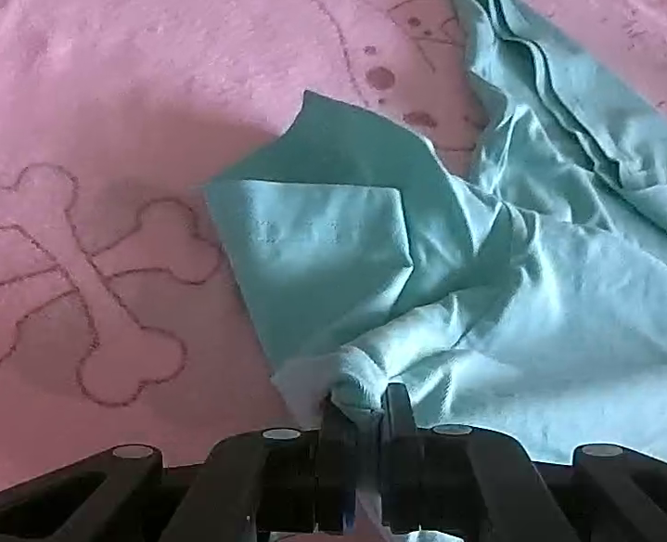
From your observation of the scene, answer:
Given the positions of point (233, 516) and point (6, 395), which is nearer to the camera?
point (233, 516)

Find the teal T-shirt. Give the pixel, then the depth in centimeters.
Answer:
(602, 290), 24.5 centimeters

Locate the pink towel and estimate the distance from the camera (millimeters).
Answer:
(18, 68), 232 millimeters

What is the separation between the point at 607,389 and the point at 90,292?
0.171 meters

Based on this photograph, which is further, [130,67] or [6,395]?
[130,67]

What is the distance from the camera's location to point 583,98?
346 millimetres

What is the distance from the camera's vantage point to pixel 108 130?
23.3 cm

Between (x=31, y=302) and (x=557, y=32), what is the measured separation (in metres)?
0.315

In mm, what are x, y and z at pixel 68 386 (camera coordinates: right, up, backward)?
(-76, -33, -185)

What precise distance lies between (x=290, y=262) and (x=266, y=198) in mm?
21

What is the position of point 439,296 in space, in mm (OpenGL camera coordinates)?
(33, -8, -214)

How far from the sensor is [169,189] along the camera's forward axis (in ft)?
0.756

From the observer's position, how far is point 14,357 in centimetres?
18.3

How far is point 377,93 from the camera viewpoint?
0.293 meters

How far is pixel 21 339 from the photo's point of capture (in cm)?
18.7

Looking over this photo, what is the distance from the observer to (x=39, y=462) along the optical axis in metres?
0.171

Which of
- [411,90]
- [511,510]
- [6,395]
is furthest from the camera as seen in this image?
[411,90]

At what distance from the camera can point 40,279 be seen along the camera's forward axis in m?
0.198

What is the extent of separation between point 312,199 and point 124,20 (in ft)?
0.415
